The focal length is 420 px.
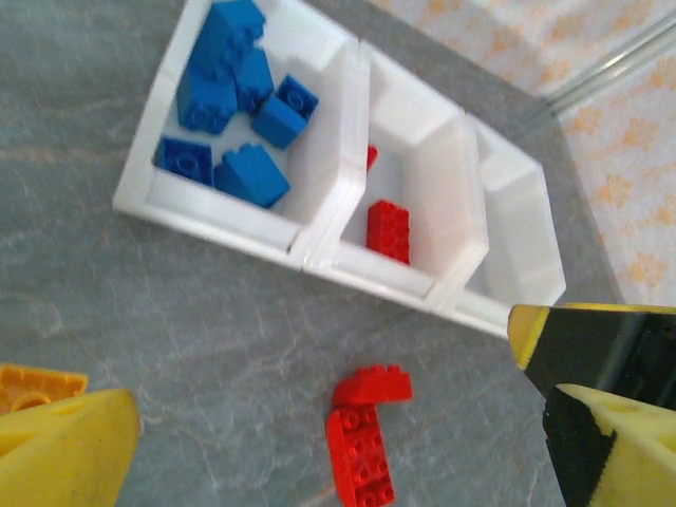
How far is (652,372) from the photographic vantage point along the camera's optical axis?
0.551ft

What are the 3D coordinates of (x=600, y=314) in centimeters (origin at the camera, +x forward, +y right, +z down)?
(17.9, 11.6, 2.6)

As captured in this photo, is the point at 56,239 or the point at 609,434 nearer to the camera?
the point at 609,434

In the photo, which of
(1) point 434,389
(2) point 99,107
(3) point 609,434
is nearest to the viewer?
(3) point 609,434

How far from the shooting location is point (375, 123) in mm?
386

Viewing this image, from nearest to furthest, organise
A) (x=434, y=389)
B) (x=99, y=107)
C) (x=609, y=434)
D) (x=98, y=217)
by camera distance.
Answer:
(x=609, y=434) < (x=98, y=217) < (x=99, y=107) < (x=434, y=389)

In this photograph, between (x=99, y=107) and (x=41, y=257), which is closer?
(x=41, y=257)

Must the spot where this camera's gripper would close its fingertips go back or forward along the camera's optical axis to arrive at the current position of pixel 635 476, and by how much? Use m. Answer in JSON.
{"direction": "back", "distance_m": 0.028}

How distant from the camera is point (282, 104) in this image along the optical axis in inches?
11.72

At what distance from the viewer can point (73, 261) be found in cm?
22.7

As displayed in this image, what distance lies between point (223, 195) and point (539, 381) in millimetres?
194

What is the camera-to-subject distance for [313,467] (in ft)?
0.86

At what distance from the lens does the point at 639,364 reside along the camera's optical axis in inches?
6.76

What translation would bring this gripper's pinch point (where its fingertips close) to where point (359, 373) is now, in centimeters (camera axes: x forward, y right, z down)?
(20.0, 1.8, 4.9)

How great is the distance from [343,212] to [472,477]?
24.5 centimetres

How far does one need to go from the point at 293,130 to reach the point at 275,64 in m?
0.06

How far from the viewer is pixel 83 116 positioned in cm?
25.8

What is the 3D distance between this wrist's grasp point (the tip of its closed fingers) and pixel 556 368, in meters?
0.14

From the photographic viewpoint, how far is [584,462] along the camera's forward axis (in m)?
0.08

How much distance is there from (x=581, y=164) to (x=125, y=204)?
0.78m

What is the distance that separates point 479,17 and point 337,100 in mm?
432

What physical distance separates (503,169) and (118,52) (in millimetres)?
361

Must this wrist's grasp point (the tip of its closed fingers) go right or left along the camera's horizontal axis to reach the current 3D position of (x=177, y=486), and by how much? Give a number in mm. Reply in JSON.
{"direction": "left", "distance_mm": 83}

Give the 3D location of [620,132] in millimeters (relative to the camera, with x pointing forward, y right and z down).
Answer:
(693, 484, -205)

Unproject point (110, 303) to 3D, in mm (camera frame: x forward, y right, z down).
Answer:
(230, -124, 27)

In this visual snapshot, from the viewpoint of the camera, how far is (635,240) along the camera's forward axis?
0.66 metres

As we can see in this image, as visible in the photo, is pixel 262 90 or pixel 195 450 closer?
pixel 195 450
